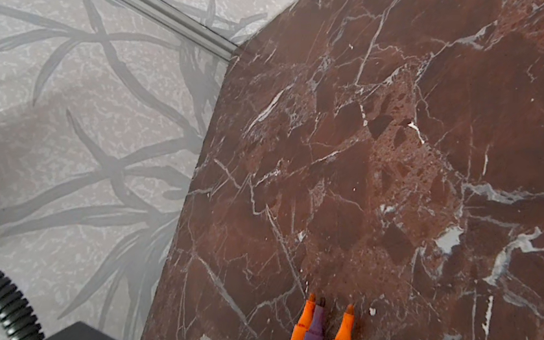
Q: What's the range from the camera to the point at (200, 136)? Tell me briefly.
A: In camera coordinates, the point at (200, 136) has a depth of 0.868m.
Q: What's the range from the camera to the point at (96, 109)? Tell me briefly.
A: In camera coordinates, the point at (96, 109) has a depth of 0.777m.
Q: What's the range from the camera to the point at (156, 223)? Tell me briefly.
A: In camera coordinates, the point at (156, 223) has a depth of 0.808m.
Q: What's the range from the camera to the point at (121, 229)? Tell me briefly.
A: In camera coordinates, the point at (121, 229) has a depth of 0.777m.
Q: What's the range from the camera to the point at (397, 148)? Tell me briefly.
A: In camera coordinates, the point at (397, 148) has a depth of 0.359m.
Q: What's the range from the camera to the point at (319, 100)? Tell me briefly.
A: In camera coordinates, the point at (319, 100) has a depth of 0.499m.
